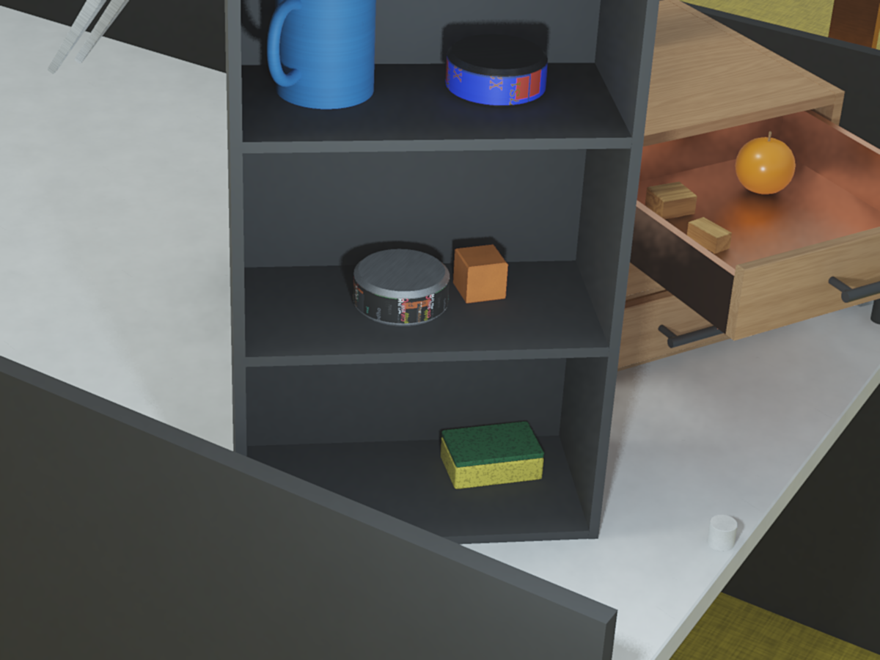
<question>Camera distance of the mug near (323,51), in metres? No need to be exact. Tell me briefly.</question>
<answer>1.4m.</answer>
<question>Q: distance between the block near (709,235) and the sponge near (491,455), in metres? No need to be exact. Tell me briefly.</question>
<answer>Somewhere around 0.3m.</answer>
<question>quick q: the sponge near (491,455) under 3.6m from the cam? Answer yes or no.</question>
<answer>Yes</answer>
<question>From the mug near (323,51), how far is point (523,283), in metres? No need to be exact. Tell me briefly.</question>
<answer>Around 0.3m, point to point.</answer>
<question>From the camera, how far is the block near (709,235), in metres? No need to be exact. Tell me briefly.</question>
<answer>1.7m or so.</answer>
